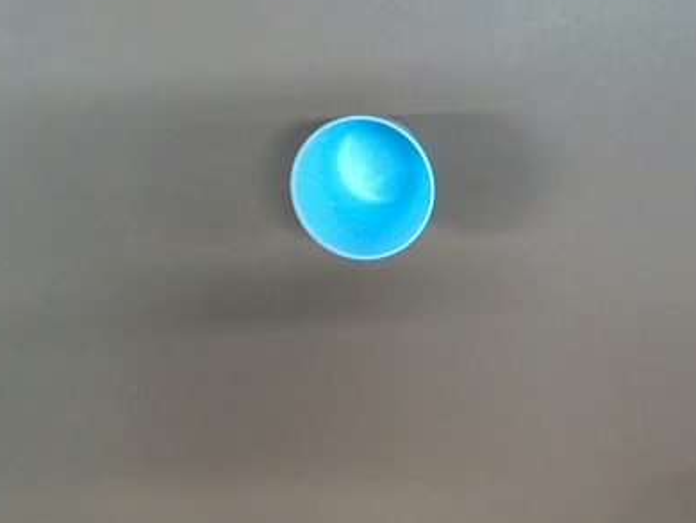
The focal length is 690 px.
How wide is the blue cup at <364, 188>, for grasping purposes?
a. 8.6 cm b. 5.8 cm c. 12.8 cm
a. 8.6 cm
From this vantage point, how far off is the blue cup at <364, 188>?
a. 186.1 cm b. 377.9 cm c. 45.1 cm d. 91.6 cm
c. 45.1 cm
